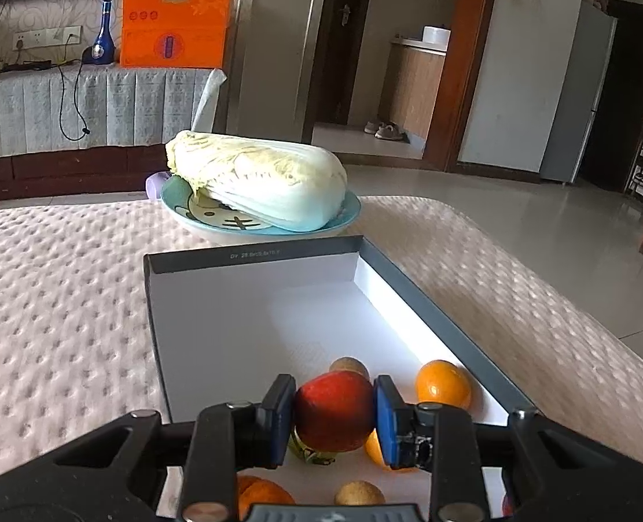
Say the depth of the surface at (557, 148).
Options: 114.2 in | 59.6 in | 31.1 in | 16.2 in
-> 114.2 in
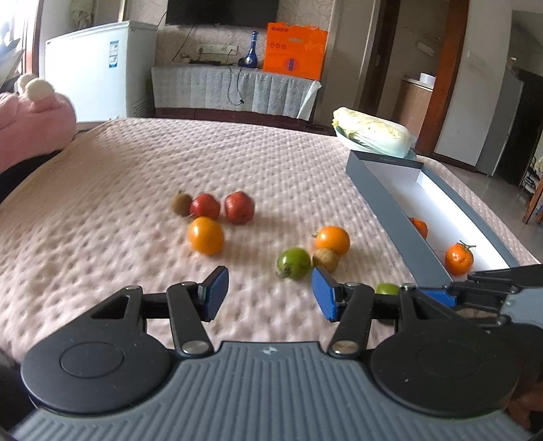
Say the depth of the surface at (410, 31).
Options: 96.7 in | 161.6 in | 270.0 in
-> 96.7 in
